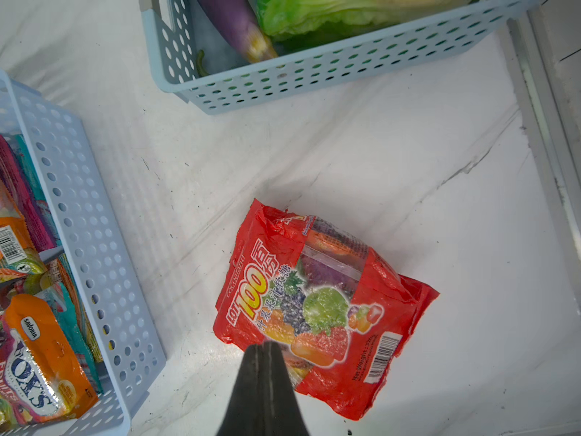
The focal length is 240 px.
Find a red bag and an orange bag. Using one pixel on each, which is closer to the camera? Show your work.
Red bag: at (312, 293), depth ≈ 20.0 cm
Orange bag: at (4, 364), depth ≈ 25.7 cm
Depths: 20.0 < 25.7
Answer: red bag
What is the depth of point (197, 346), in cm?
29.1
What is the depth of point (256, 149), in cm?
27.0
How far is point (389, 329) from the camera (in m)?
0.20
